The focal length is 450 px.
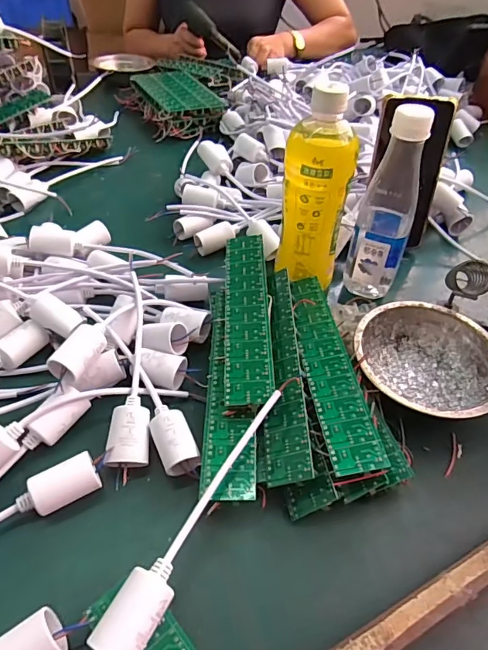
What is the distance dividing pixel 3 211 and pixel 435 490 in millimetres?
574

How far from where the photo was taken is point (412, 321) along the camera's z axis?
0.435 m

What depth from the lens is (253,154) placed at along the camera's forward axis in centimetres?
63.8

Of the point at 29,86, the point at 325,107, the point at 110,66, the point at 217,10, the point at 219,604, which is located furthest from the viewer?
the point at 217,10

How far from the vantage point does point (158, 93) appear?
78.0cm

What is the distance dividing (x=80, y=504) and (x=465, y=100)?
0.913m

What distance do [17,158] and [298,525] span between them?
1.987ft

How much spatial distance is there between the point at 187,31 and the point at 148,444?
3.243 feet

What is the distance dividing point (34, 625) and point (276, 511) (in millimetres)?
161

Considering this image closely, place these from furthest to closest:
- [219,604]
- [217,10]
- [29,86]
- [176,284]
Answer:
[217,10]
[29,86]
[176,284]
[219,604]

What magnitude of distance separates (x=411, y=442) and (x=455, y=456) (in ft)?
0.113

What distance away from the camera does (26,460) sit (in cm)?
34.6

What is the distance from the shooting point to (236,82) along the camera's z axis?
0.878m

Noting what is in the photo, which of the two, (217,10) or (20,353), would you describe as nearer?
(20,353)

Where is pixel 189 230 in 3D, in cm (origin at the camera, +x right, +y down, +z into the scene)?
(-6.6, -11.4, 54.3)

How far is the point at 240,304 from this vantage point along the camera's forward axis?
0.407m

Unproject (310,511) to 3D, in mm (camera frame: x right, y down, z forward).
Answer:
(47, 132, 319)

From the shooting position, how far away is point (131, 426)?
344mm

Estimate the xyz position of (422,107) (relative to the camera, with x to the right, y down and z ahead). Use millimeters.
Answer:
(150, -183, 376)

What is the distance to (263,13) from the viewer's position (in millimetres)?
1088

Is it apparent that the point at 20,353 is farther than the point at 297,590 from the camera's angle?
Yes

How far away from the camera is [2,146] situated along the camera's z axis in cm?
59.8

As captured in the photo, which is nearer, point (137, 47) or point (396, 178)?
point (396, 178)
